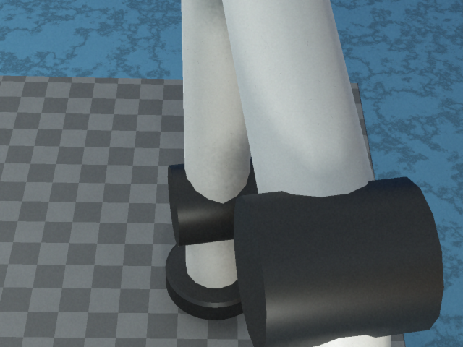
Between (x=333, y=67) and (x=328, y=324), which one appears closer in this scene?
(x=328, y=324)

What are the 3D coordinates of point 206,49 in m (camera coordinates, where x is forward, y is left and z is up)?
(0.823, 0.024, 0.120)

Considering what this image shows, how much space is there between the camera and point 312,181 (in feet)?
1.649

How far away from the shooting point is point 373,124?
94.57 inches

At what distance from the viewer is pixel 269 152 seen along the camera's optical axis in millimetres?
523

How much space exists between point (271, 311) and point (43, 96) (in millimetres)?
963

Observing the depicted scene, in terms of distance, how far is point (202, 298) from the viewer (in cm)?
104.5

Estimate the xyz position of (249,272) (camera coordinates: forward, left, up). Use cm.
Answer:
(51.0, -1.1, -6.0)

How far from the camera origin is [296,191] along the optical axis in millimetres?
504

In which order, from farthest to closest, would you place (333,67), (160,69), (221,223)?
(160,69), (221,223), (333,67)

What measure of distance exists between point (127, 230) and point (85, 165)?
0.474 feet

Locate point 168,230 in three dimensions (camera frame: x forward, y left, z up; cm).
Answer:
(116.6, 8.6, -7.9)

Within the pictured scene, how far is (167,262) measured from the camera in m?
1.086

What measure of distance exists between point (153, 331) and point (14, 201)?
0.297 meters

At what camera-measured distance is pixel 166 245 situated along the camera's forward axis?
114.8 cm

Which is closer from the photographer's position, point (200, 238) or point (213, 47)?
point (213, 47)

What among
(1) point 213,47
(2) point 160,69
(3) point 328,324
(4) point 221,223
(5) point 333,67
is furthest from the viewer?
(2) point 160,69

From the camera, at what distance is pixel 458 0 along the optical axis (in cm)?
285.9

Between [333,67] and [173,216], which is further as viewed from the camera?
[173,216]

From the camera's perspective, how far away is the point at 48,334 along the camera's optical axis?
104.2cm

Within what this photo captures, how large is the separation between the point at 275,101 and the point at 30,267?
0.676 metres

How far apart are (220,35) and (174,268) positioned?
1.220 ft

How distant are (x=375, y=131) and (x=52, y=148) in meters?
1.302
